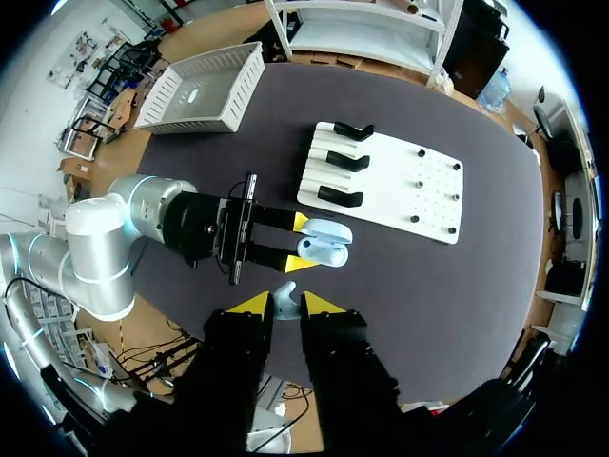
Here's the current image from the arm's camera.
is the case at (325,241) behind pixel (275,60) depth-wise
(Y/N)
N
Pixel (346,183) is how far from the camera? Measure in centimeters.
31.6 cm
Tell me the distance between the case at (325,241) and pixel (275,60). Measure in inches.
67.9 in
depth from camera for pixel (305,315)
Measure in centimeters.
8.7 cm
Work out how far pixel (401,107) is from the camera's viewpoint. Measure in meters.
0.316 m
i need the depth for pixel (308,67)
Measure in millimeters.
373 mm
